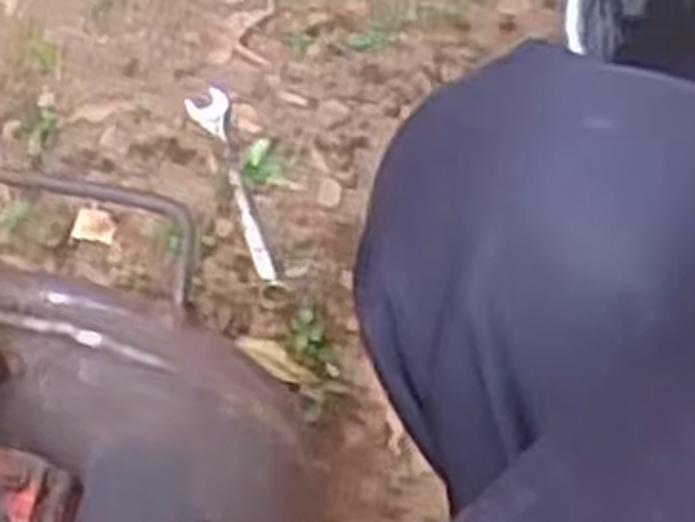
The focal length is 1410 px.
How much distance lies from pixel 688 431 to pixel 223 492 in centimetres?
32.7

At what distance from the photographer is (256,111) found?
1002 mm

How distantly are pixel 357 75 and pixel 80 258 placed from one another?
0.236m

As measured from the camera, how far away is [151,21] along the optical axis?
1.035 metres

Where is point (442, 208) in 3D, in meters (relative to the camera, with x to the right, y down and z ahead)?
(0.027, -0.015, 0.408)

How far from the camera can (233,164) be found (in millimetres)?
979

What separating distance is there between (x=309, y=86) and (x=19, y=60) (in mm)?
213

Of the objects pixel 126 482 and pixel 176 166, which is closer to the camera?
pixel 126 482

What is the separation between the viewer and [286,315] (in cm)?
92.1

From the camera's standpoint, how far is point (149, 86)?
1.016m

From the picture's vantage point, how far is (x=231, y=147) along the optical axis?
0.982 metres

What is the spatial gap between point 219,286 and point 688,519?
64.6 centimetres

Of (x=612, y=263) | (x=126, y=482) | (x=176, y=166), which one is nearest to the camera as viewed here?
(x=612, y=263)

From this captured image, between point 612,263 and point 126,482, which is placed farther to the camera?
point 126,482

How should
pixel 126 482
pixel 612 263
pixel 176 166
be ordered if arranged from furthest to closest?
pixel 176 166 > pixel 126 482 > pixel 612 263

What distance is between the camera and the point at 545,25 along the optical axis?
104.1cm

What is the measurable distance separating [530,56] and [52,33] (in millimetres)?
661

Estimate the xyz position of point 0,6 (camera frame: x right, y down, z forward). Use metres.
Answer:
(-0.259, -0.190, 1.033)

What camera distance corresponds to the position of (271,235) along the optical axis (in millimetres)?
959

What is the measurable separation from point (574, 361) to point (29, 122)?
67.7 cm

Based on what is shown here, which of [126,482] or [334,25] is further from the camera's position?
[334,25]

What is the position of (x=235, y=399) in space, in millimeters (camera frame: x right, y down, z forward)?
(-51, 62, 637)

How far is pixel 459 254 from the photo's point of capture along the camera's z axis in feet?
1.316
